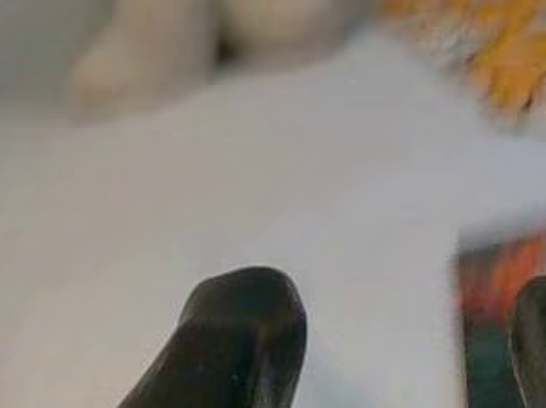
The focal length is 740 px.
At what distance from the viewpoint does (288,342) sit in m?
0.087

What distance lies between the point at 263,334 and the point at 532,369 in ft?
0.125

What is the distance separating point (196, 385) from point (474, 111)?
705mm

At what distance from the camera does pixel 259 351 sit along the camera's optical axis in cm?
7.7

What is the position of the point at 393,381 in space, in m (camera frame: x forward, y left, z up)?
(0.375, -0.064, -0.094)

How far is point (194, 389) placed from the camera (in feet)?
0.227

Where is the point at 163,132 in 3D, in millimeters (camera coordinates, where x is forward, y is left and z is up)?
(967, 139, 92)

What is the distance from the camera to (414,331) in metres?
0.412

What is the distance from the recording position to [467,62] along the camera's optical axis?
880mm

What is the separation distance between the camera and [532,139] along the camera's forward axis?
2.054 feet

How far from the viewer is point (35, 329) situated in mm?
558

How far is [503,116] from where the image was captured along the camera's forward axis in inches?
26.74

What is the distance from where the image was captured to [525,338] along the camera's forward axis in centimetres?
9.5

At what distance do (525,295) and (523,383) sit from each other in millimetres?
13

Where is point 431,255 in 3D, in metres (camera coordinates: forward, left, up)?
(0.490, -0.109, -0.035)
